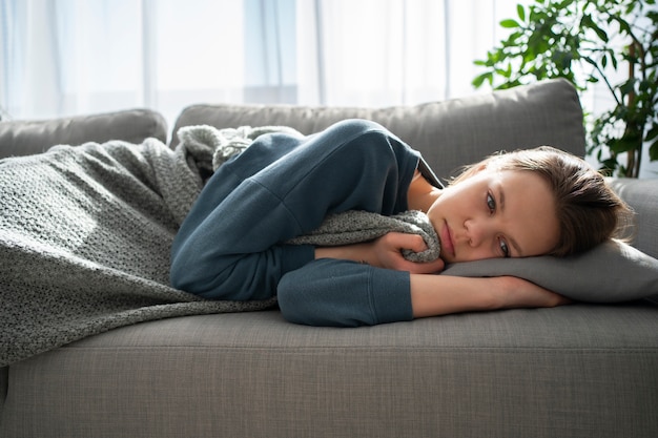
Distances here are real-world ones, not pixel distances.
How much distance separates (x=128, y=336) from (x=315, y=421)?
352mm

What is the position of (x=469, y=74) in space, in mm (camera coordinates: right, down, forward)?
(573, -592, 2643)

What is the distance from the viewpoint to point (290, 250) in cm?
126

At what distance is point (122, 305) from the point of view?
122 cm

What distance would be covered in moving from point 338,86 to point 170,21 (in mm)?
777

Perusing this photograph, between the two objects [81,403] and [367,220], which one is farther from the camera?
[367,220]

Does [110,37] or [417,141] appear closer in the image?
[417,141]

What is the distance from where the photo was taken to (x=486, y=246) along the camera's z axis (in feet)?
4.02

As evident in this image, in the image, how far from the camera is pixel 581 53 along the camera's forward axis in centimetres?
272

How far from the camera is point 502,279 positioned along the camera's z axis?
1.13m

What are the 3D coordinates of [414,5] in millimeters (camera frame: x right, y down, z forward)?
(348, -866, 2627)

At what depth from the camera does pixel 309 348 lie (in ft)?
3.31

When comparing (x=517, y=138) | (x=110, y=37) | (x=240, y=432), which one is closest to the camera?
(x=240, y=432)

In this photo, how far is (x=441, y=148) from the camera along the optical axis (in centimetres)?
171

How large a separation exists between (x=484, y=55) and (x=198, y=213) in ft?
5.55

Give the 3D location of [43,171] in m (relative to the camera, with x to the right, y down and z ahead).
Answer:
(-0.59, -0.10, 1.34)

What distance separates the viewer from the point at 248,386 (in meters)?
1.00

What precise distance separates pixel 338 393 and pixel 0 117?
88.8 inches

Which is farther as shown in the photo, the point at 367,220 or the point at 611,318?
the point at 367,220

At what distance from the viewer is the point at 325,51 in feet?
8.75

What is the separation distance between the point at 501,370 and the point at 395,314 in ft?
0.66

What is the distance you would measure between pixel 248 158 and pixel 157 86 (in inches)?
63.2

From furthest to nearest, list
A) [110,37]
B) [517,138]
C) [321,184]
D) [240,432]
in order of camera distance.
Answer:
[110,37] → [517,138] → [321,184] → [240,432]
